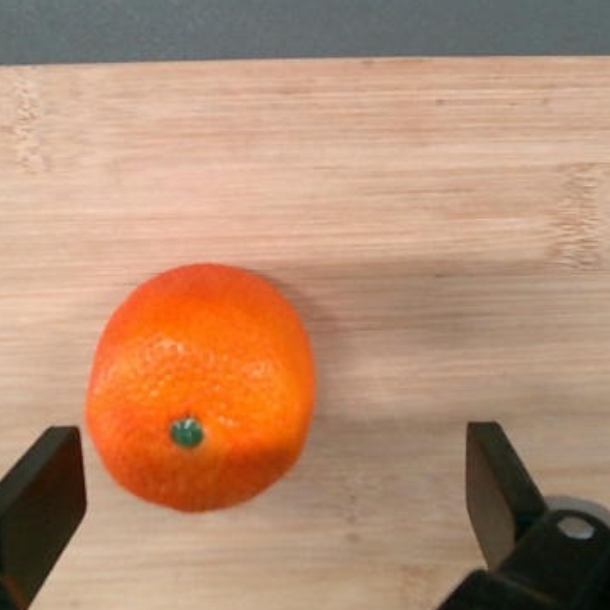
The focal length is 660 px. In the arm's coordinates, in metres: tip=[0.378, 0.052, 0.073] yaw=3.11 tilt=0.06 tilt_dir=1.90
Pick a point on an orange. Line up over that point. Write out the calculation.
Orange: pixel (202, 385)
Going straight down, the gripper lands at: (279, 438)
Error right in the picture ≈ -0.021 m
Error up in the picture ≈ 0.016 m
Picture right, in the arm's axes = (cos(yaw), sin(yaw)) = (cos(3.11), sin(3.11)) = (-1.000, 0.032)
Picture up, in the arm's axes = (-sin(yaw), cos(yaw)) = (-0.032, -1.000)
Move = error right * picture right + error up * picture up = -0.021 * (-1.000, 0.032) + 0.016 * (-0.032, -1.000) = (0.020, -0.017) m
Target = tip + move = (0.378, 0.052) + (0.020, -0.017) = (0.398, 0.035) m
Distance to move = sqrt(0.020^2 + (-0.017)^2) = 0.026 m
Lined up to begin with (within 0.02 m)? 0.026 >= 0.02, so no
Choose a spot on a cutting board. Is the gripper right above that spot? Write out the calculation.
Cutting board: pixel (495, 236)
Going straight down, the gripper lands at: (279, 438)
Error right in the picture ≈ 0.073 m
Error up in the picture ≈ 0.045 m
Picture right, in the arm's axes = (cos(yaw), sin(yaw)) = (cos(3.11), sin(3.11)) = (-1.000, 0.032)
Picture up, in the arm's axes = (-sin(yaw), cos(yaw)) = (-0.032, -1.000)
Move = error right * picture right + error up * picture up = 0.073 * (-1.000, 0.032) + 0.045 * (-0.032, -1.000) = (-0.074, -0.043) m
Target = tip + move = (0.378, 0.052) + (-0.074, -0.043) = (0.304, 0.009) m
Distance to move = sqrt((-0.074)^2 + (-0.043)^2) = 0.086 m
Lined up (within 0.02 m)? 0.086 >= 0.02, so no
